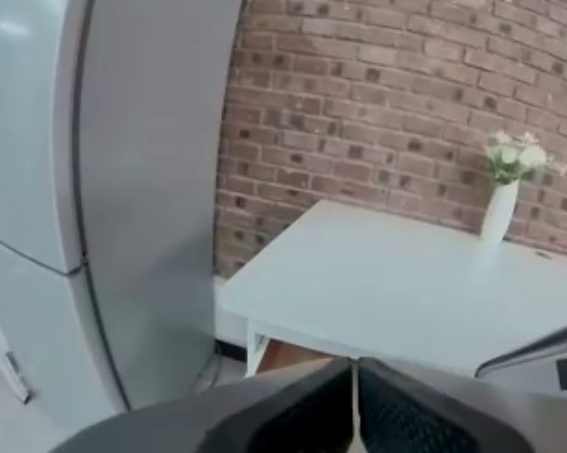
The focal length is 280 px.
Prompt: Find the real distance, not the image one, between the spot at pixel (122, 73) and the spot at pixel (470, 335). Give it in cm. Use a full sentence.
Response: A string stretched from the spot at pixel (122, 73) to the spot at pixel (470, 335) would measure 73.1 cm.

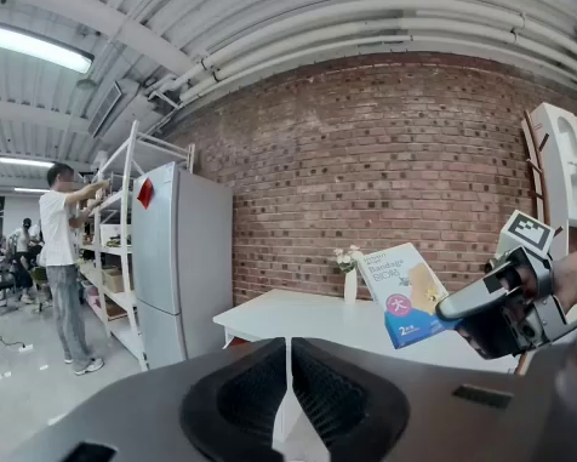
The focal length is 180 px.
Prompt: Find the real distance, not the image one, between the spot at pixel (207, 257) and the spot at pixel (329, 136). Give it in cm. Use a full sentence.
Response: A string stretched from the spot at pixel (207, 257) to the spot at pixel (329, 136) would measure 117.5 cm.

